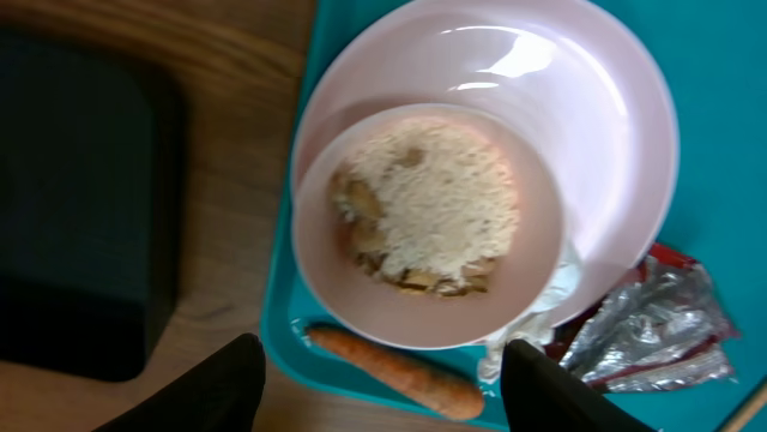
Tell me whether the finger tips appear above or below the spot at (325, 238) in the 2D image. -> In the 2D image, the finger tips are below the spot at (325, 238).
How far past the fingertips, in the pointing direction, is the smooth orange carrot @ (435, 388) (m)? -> It's 0.102m.
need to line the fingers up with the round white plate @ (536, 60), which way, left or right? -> For the round white plate @ (536, 60), it's right.
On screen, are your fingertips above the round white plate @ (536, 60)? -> No.
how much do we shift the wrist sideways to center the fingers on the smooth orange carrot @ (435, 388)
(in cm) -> 3.3cm right.
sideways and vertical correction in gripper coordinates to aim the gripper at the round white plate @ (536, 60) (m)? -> Shift 0.073m right and 0.058m up.
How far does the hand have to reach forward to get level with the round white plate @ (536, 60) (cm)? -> I'd say 12.7cm.
